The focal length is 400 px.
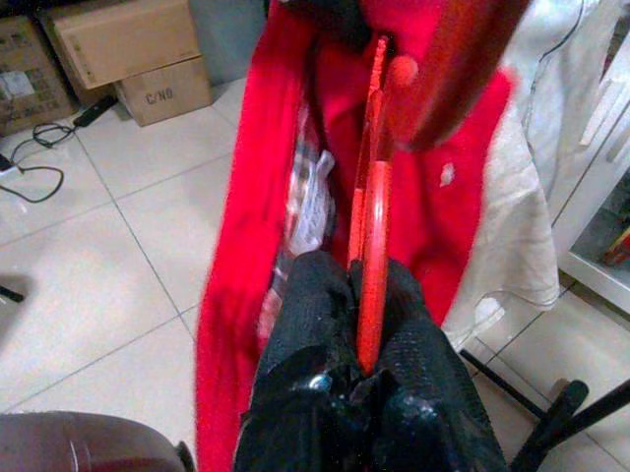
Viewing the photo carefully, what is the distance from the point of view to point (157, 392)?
0.820 meters

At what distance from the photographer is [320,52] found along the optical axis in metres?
0.174

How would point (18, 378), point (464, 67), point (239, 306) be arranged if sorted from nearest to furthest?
point (464, 67) < point (239, 306) < point (18, 378)

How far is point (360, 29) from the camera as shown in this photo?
0.160 metres

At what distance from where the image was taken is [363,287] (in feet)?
0.210

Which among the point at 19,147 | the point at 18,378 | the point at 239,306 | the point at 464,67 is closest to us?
the point at 464,67

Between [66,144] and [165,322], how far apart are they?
914 mm

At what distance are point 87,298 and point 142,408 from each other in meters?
0.334

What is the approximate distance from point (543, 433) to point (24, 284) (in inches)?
48.70

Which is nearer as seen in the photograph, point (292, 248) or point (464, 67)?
point (464, 67)

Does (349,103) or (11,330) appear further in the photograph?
(11,330)

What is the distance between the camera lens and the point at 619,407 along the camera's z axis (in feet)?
1.832

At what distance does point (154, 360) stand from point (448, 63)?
95.0 cm

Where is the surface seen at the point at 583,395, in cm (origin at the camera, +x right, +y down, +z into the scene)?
(55.3, 34.0, 81.4)

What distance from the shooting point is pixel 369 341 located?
0.205 ft

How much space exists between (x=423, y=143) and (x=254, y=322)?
10.6 centimetres

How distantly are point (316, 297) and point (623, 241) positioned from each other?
0.990 metres

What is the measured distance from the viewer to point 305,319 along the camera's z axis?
66 mm

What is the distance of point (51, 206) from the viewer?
1198mm

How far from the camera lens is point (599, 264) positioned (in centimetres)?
90.9

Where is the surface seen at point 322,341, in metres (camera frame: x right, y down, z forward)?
(0.001, 0.017, 0.061)

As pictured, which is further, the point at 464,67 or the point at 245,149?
the point at 245,149

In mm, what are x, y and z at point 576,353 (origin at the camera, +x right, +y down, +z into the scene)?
(591, 277, 893)
